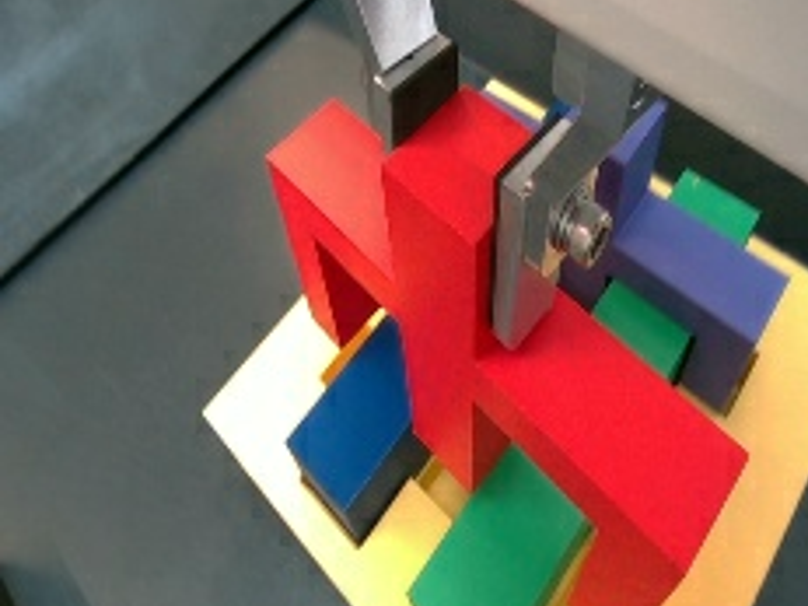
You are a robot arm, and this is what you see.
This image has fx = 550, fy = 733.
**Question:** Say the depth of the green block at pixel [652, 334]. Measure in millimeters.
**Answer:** 226

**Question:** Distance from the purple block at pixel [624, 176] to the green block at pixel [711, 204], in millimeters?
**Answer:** 74

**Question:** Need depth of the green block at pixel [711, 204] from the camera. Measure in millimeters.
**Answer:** 252

